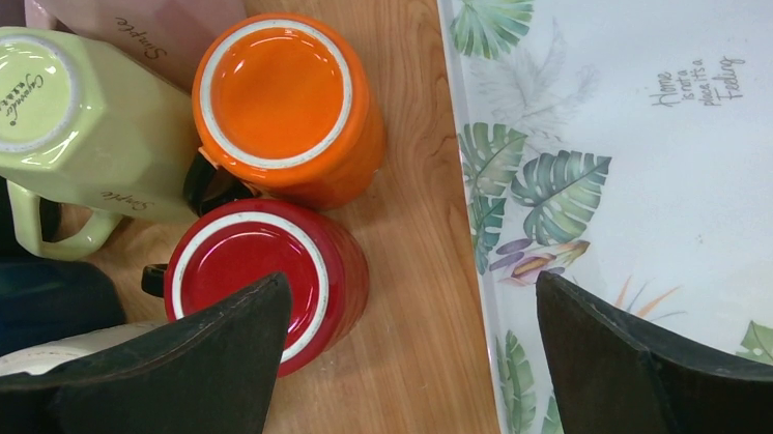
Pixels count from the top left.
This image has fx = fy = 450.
Q: In image coordinates where x increases rightward, what sign, positive or negative, does the horizontal displacement from the pink mug at (162, 23) to the orange mug at (286, 111) have?
A: positive
Q: If the arm slides the pink mug at (162, 23) to the left in the image, does that move it away from or toward the orange mug at (286, 111)?
A: away from
Q: For someone being photographed and looking back at this camera, is the leaf-print tray at (656, 104) on their left or right?
A: left
Q: With the camera held level facing south, which way from centre lies the leaf-print tray at (656, 104), west or east?
A: west
